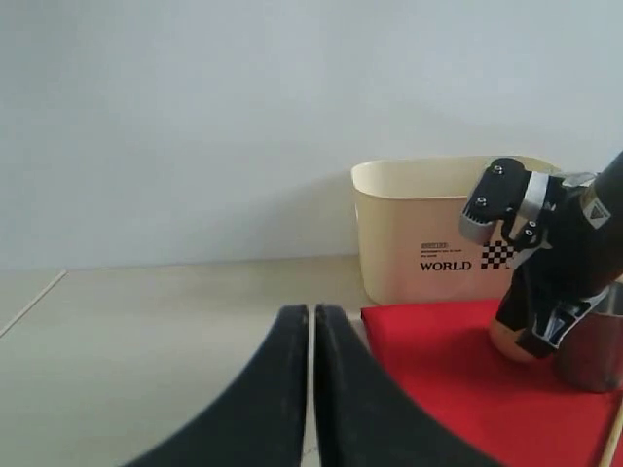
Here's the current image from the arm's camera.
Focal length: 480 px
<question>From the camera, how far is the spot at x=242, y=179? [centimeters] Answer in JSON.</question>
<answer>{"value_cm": 68.0}</answer>
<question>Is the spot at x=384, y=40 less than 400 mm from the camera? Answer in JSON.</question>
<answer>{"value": false}</answer>
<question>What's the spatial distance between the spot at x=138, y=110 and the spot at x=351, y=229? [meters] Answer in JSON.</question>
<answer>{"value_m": 0.340}</answer>
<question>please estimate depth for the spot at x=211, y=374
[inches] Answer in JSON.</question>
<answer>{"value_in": 18.5}</answer>
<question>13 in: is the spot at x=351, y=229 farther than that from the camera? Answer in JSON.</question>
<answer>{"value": true}</answer>
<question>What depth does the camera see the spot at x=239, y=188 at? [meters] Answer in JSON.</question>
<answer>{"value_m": 0.685}</answer>
